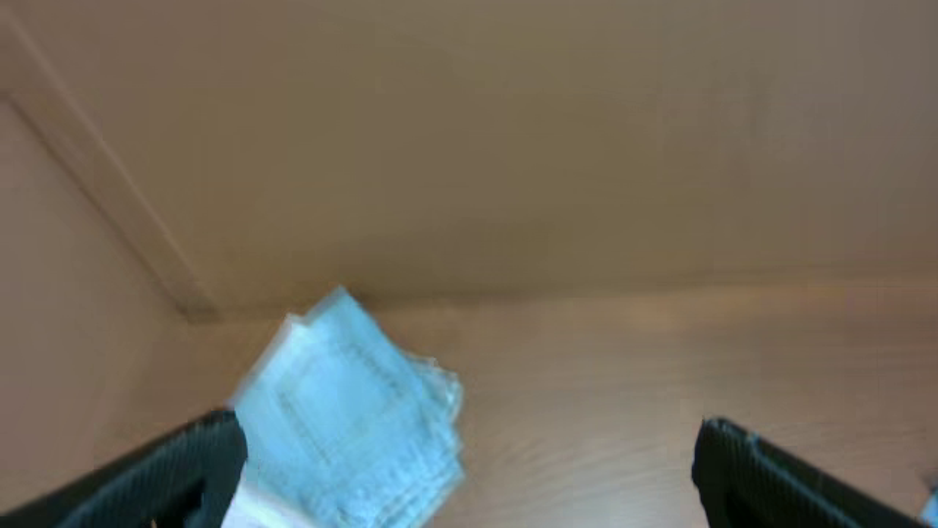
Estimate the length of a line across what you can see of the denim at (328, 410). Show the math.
Physical size ≈ 29.7 cm
Endpoints: (262, 359), (443, 499)
Apparent size = √((443 - 262)² + (499 - 359)²) = 229 px
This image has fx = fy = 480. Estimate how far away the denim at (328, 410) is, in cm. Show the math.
Distance from the camera = focal length · physical size / apparent size = 480 · 29.7 / 229 = 62.3 cm
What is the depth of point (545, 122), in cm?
56.8
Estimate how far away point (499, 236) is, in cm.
70.6
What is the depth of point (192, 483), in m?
0.079
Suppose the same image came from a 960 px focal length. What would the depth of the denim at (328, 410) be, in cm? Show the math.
Distance from the camera = focal length · physical size / apparent size = 960 · 29.7 / 229 = 124.5 cm
